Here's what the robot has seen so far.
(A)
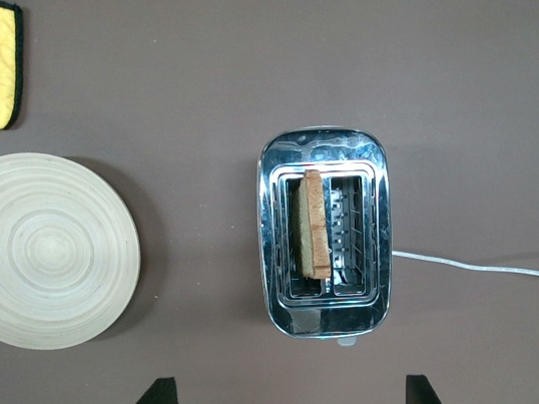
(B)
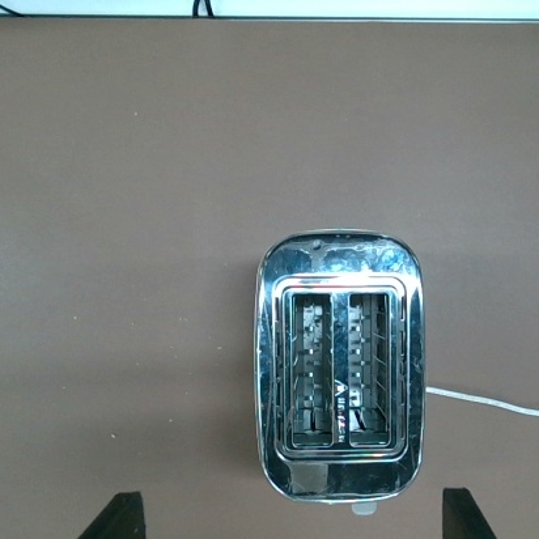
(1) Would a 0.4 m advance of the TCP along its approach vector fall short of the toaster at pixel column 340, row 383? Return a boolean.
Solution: false
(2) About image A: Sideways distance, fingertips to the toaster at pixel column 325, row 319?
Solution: right 0.022 m
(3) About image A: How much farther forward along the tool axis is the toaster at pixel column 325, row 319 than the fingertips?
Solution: 0.293 m
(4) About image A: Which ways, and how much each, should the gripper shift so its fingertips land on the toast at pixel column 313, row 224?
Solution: right 0.009 m, up 0.050 m, forward 0.247 m
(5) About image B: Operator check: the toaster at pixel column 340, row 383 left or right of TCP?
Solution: right
